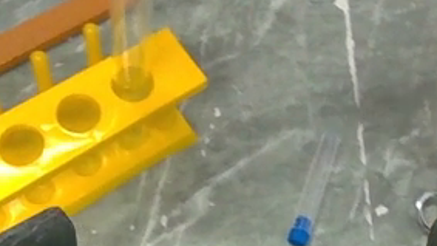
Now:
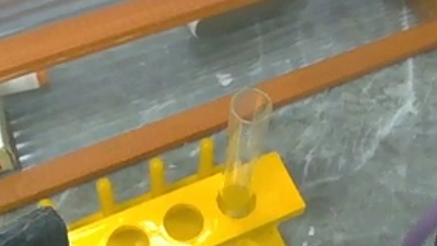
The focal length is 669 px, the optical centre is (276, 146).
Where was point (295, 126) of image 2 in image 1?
[185, 6]
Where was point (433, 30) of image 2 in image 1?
out of view
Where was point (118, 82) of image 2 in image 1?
out of view
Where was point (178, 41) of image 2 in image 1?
out of view
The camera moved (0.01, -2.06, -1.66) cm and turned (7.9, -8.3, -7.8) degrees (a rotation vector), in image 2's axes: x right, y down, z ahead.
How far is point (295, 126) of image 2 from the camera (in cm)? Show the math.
Same point in image 1: (185, 6)
Lens distortion: small
Corrected for the turn = (185, 6) rotated by (-7.9, 8.3, 7.8) degrees = (296, 97)
Parallax in y = 97 − 126 = -29 px
Pixels from centre = 97 − 146 = -49 px
Depth = (focal length × move down − pixels from centre × move ahead) ÷ parallax = (669 × (-2.06) − (-49) × (-1.66)) ÷ (-29) = (-1378.14 − 81.34) ÷ (-29) = -1459.48 ÷ (-29) = 50.3 cm
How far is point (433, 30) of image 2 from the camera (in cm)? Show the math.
Same point in image 1: out of view, so can't triangulate
Depth by eye ≈ 53.6 cm
